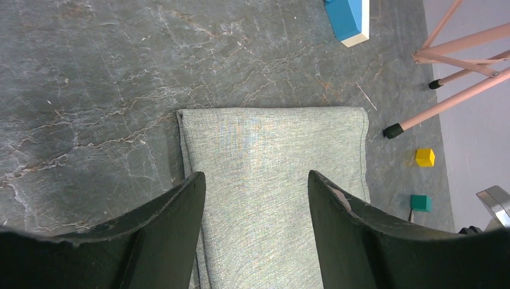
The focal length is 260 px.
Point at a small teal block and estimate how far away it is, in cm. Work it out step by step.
Position in the image: (420, 201)
Endpoints: (411, 203), (431, 203)
Size in the image = 431 - 411 = 20 px
True size ≈ 3.4 cm
Depth = focal length * true size / size in the image = 260 * 3.4 / 20 = 44.2 cm
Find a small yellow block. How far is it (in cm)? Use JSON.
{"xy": [426, 156], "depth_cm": 49.5}
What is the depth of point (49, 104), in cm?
14.4
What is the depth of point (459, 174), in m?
0.650
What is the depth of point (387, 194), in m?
0.412
